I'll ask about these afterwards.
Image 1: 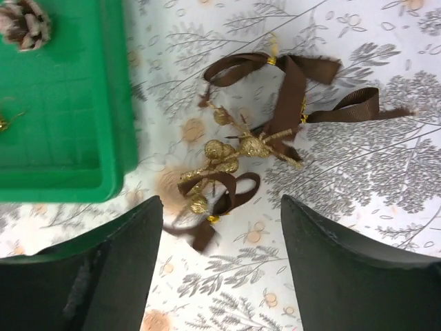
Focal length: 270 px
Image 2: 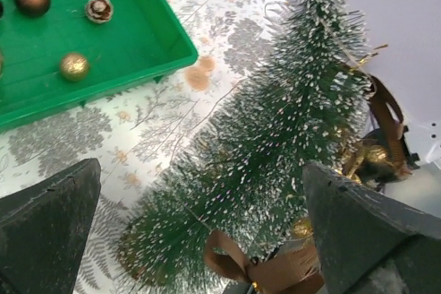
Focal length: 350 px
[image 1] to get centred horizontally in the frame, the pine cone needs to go right.
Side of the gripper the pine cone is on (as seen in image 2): left
